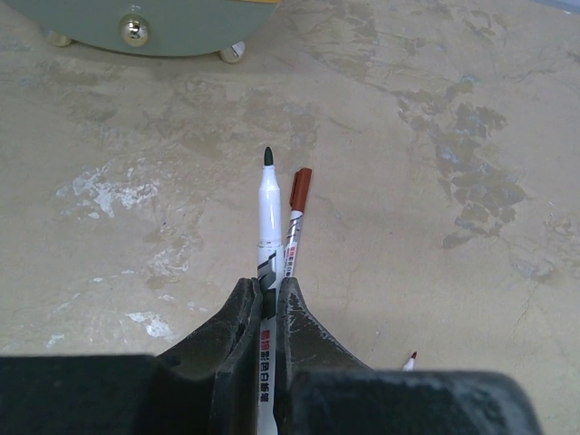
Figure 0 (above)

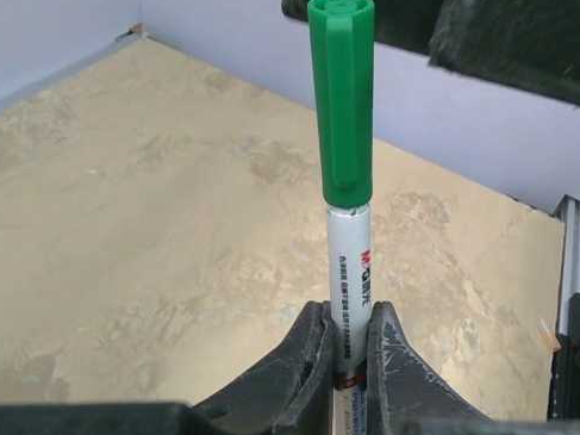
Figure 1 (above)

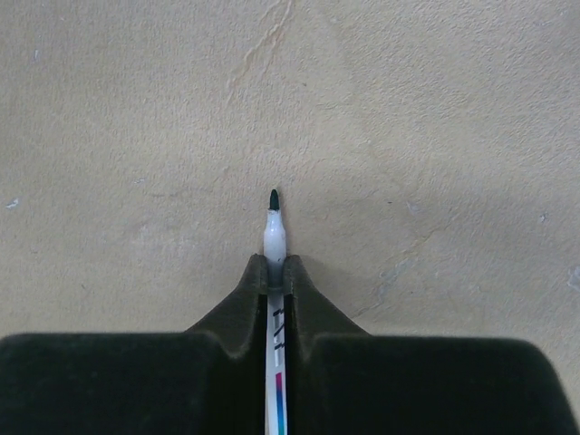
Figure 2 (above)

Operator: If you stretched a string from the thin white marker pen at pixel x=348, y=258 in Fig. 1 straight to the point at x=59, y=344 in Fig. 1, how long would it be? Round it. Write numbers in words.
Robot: Forty-two centimetres
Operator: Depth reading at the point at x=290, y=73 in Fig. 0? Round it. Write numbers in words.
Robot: Thirty-nine centimetres
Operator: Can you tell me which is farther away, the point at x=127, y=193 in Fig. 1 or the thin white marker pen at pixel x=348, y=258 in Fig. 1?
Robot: The point at x=127, y=193 in Fig. 1
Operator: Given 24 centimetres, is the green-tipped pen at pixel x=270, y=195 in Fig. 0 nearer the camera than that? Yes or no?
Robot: Yes
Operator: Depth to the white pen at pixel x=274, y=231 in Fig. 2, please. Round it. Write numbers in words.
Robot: Fourteen centimetres
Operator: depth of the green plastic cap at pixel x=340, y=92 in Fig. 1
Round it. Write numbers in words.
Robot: Nine centimetres
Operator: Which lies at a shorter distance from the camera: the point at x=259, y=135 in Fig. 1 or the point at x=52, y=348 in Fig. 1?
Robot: The point at x=52, y=348 in Fig. 1
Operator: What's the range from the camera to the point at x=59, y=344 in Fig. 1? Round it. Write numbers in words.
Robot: Forty-seven centimetres
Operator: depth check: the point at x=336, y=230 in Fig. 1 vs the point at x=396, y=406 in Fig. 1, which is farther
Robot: The point at x=336, y=230 in Fig. 1
